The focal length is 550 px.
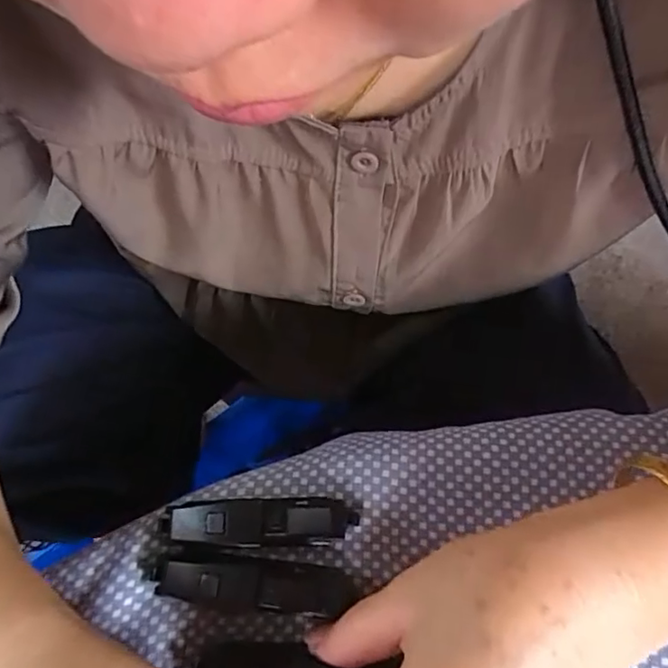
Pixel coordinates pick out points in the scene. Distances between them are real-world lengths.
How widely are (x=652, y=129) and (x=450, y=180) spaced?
0.080 meters

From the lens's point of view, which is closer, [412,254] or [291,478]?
[291,478]

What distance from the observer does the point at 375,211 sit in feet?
0.890

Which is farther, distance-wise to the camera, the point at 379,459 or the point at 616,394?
the point at 616,394

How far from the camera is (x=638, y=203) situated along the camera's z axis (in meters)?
0.238

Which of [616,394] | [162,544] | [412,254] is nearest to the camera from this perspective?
[162,544]

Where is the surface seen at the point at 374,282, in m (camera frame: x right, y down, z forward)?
(0.021, -0.028, 0.291)

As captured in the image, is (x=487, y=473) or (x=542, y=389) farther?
(x=542, y=389)

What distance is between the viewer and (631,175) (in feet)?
0.757

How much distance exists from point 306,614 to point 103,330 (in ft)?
0.794

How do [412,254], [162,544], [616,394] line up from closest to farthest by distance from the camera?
[162,544], [412,254], [616,394]

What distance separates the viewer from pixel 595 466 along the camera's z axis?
234 millimetres

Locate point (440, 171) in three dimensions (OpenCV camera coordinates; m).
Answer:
(0.049, -0.074, 0.250)

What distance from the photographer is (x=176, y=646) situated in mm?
220

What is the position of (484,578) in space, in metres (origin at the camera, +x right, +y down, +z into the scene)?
(0.046, 0.074, 0.167)

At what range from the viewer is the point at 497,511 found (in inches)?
9.11

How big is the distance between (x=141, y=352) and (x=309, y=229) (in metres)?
0.185

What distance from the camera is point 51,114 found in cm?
21.4

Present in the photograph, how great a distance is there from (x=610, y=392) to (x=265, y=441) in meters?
0.647

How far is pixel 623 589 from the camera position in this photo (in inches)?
6.24

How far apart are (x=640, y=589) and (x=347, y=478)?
0.115 m

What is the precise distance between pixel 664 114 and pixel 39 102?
9.15 inches

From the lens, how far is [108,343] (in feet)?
1.239
